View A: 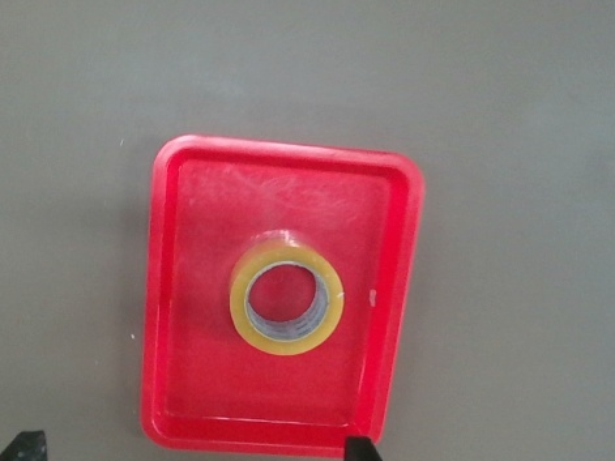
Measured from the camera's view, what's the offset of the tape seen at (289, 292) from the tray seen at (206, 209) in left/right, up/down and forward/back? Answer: right 3.5 inches, then down 3.4 inches, then forward 0.9 inches
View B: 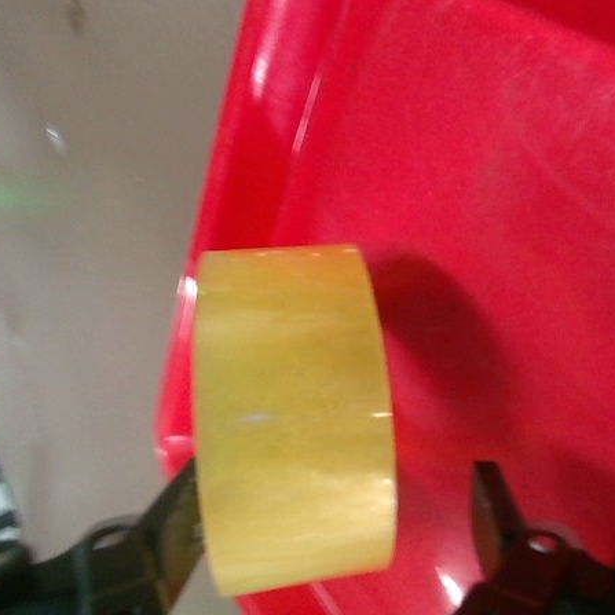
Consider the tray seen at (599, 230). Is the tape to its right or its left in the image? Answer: left
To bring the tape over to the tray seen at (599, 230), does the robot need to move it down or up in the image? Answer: up
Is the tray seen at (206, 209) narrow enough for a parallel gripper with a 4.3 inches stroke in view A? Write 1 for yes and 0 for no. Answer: 0
